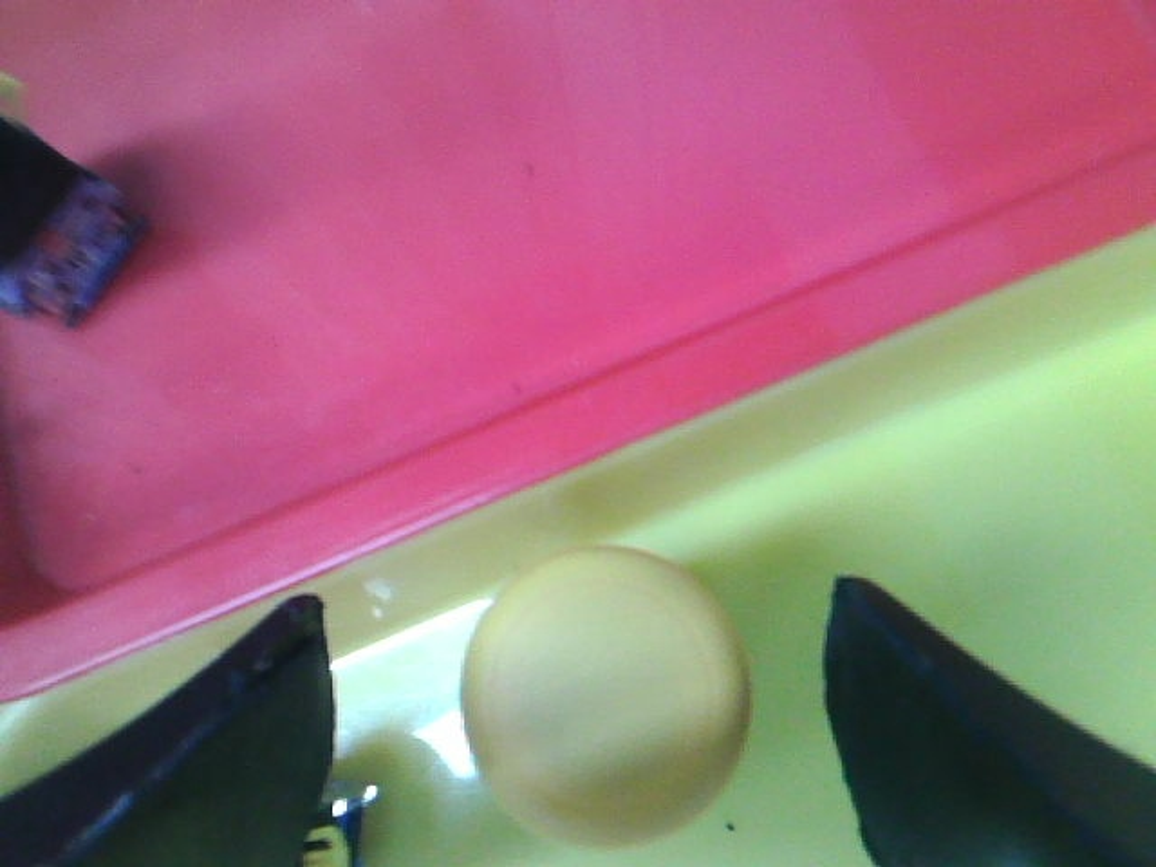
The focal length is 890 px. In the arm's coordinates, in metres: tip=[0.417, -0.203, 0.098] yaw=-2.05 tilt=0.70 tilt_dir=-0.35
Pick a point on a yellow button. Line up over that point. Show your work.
Yellow button: pixel (605, 694)
Where the gripper would land: (595, 657)
Error right in the image ≈ 0.001 m
Error up in the image ≈ -0.004 m
Image right, in the arm's axes = (cos(yaw), sin(yaw)) = (cos(-2.05), sin(-2.05)) = (-0.461, -0.887)
Image up, in the arm's axes = (-sin(yaw), cos(yaw)) = (0.887, -0.461)
Move = error right × image right + error up × image up = 0.001 × (-0.461, -0.887) + (-0.004) × (0.887, -0.461) = (-0.004, 0.001) m
Target = tip + move = (0.417, -0.203) + (-0.004, 0.001) = (0.413, -0.202) m
Length of the move = √((-0.004)² + 0.001²) = 0.004 m
Lined up before the move (within 0.02 m)? 0.004 < 0.02, so yes
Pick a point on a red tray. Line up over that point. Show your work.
Red tray: pixel (454, 237)
Where the gripper would land: (595, 657)
Error right in the image ≈ -0.040 m
Error up in the image ≈ 0.104 m
Image right, in the arm's axes = (cos(yaw), sin(yaw)) = (cos(-2.05), sin(-2.05)) = (-0.461, -0.887)
Image up, in the arm's axes = (-sin(yaw), cos(yaw)) = (0.887, -0.461)
Move = error right × image right + error up × image up = -0.040 × (-0.461, -0.887) + 0.104 × (0.887, -0.461) = (0.111, -0.012) m
Target = tip + move = (0.417, -0.203) + (0.111, -0.012) = (0.528, -0.215) m
Length of the move = √(0.111² + (-0.012)²) = 0.112 m
Lined up before the move (within 0.02 m)? 0.112 ≥ 0.02, so no
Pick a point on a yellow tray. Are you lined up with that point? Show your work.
Yellow tray: pixel (976, 470)
Where the gripper would land: (595, 657)
Error right in the image ≈ 0.075 m
Error up in the image ≈ 0.042 m
Image right, in the arm's axes = (cos(yaw), sin(yaw)) = (cos(-2.05), sin(-2.05)) = (-0.461, -0.887)
Image up, in the arm's axes = (-sin(yaw), cos(yaw)) = (0.887, -0.461)
Move = error right × image right + error up × image up = 0.075 × (-0.461, -0.887) + 0.042 × (0.887, -0.461) = (0.003, -0.086) m
Target = tip + move = (0.417, -0.203) + (0.003, -0.086) = (0.420, -0.289) m
Length of the move = √(0.003² + (-0.086)²) = 0.086 m
Lined up (within 0.02 m)? 0.086 ≥ 0.02, so no
